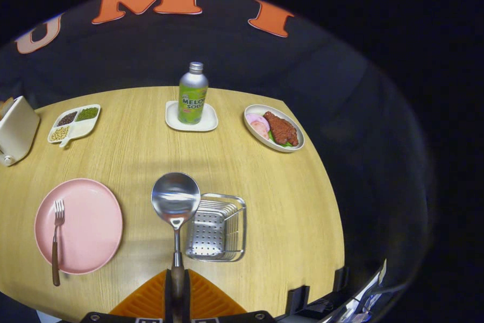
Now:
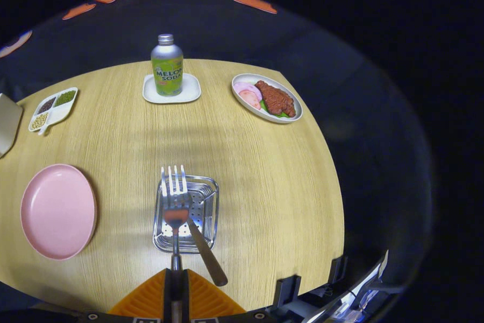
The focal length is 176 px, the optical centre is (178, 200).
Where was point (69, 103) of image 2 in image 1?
[92, 120]
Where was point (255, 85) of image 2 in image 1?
[264, 116]
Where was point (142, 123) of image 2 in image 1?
[166, 147]
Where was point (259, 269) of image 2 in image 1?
[272, 281]
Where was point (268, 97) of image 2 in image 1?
[275, 127]
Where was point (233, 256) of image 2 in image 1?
[250, 270]
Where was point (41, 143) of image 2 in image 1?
[60, 156]
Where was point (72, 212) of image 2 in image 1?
[94, 227]
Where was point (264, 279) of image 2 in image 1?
[277, 290]
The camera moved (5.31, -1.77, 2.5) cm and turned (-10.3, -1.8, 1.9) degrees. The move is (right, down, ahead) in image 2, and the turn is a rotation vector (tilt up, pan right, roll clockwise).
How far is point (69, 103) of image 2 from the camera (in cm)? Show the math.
Match in image 1: (92, 120)
Lens distortion: too large to triangulate
Depth ≈ 33.0 cm
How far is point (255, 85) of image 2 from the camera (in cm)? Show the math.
Match in image 1: (264, 116)
Lens distortion: too large to triangulate
Depth ≈ 31.1 cm
